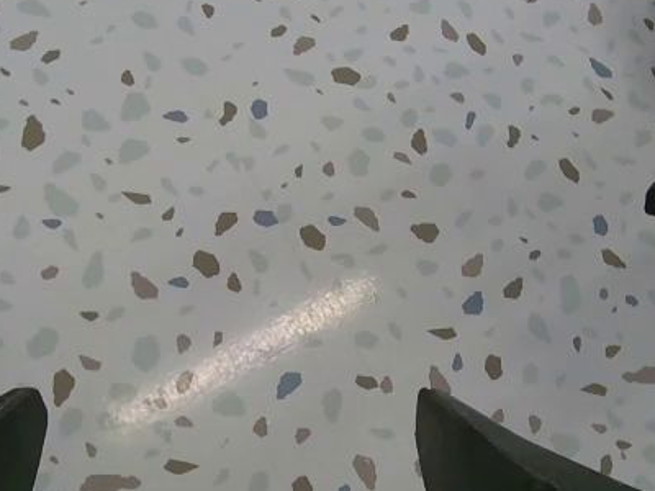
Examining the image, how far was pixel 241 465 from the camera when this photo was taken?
0.345 metres

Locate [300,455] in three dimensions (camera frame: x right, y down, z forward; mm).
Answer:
(-15, 120, 356)

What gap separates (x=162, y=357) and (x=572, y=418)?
0.842ft

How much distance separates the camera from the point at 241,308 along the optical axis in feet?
1.250

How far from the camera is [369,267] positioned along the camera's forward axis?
0.413 metres

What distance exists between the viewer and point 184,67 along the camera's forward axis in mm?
437

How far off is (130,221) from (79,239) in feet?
0.106

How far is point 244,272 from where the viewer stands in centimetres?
39.0

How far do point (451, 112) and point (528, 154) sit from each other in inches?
2.49

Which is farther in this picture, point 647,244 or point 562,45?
point 562,45

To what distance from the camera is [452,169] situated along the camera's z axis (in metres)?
0.459

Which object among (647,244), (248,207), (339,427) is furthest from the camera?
(647,244)

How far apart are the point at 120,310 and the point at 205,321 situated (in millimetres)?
50

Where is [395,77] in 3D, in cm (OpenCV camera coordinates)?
(4.8, -12.0, 47.8)

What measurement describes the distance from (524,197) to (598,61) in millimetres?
150

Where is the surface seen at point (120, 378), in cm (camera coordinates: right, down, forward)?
(-11.7, 7.5, 34.7)

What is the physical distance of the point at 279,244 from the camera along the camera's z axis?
1.324 ft

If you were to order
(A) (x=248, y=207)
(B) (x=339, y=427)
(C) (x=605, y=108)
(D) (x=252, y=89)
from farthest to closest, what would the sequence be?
(C) (x=605, y=108) → (D) (x=252, y=89) → (A) (x=248, y=207) → (B) (x=339, y=427)

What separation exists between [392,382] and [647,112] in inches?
12.19

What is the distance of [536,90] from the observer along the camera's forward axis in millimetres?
506

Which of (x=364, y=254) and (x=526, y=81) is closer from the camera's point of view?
(x=364, y=254)

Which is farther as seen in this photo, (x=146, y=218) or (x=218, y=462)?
(x=146, y=218)

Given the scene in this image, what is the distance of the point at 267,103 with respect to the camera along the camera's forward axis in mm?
442
